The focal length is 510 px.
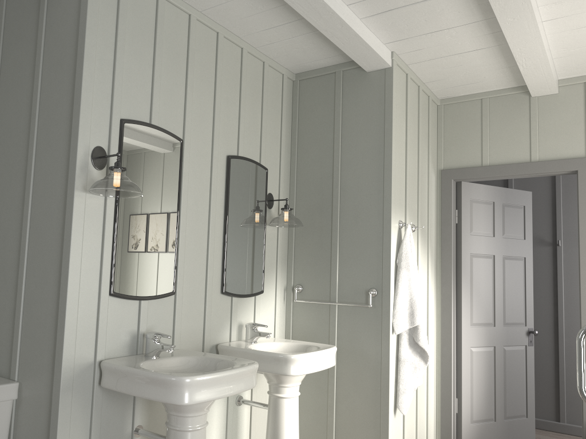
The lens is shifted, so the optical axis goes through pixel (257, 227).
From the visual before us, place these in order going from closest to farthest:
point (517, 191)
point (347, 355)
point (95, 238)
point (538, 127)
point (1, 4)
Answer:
1. point (95, 238)
2. point (1, 4)
3. point (347, 355)
4. point (538, 127)
5. point (517, 191)

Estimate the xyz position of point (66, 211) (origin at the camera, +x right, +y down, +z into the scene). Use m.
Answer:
(-0.83, -0.07, 2.20)

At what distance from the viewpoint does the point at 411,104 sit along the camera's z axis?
142 inches

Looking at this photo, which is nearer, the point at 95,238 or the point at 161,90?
the point at 95,238

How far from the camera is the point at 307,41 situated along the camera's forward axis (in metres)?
3.18

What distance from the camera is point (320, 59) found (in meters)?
3.44

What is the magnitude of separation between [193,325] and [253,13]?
1.79m

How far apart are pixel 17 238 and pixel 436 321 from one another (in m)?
3.06

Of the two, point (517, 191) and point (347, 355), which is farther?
point (517, 191)

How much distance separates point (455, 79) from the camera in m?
3.70

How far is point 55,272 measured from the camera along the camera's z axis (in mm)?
2221

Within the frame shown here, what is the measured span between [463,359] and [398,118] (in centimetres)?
193

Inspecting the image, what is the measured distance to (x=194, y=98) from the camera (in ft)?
9.32

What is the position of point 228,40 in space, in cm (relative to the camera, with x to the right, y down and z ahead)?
(-18, -115, 310)

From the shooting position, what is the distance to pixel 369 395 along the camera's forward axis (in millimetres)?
3167

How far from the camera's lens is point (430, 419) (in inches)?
147

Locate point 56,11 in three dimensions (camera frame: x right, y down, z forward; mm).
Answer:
(-960, -1035, 2424)

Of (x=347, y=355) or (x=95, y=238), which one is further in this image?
(x=347, y=355)

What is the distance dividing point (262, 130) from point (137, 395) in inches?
76.1

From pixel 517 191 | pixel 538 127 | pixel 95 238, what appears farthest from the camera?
pixel 517 191

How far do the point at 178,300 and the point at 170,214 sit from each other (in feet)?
1.51

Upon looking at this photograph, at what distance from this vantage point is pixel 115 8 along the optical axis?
7.87ft

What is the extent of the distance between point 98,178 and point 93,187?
7.2 inches
